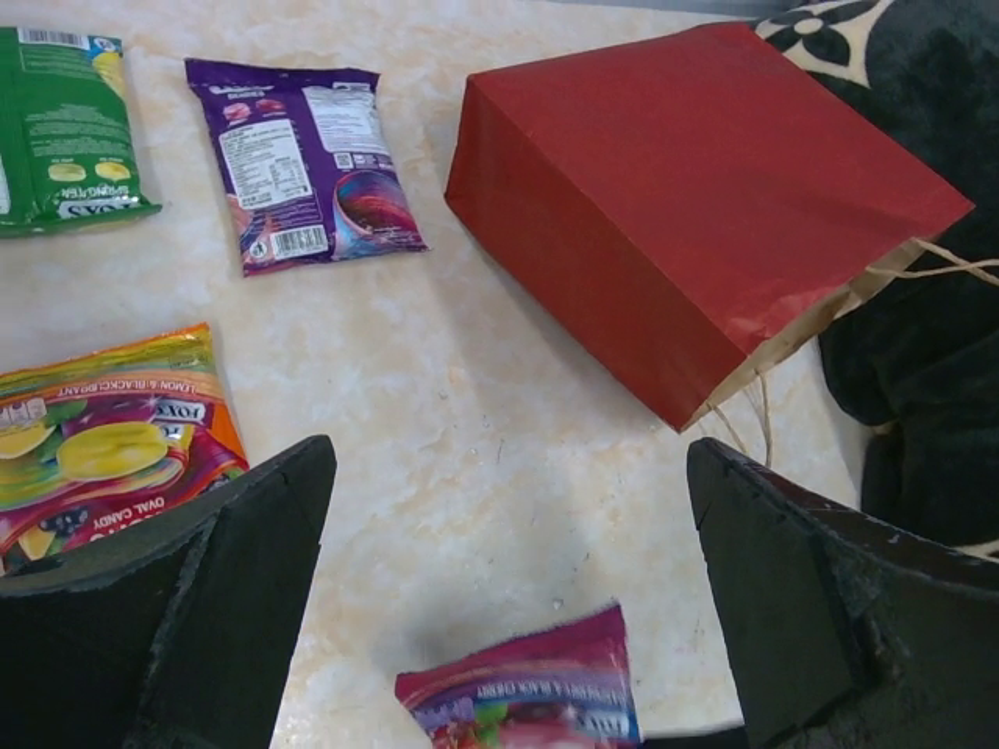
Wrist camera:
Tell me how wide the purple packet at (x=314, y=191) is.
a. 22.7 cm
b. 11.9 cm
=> b
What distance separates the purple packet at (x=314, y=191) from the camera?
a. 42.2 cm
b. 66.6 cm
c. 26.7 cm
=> a
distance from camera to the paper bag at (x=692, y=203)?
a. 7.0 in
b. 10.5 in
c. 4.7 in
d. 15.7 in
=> d
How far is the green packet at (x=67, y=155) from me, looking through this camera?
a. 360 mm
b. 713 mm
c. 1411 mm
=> a
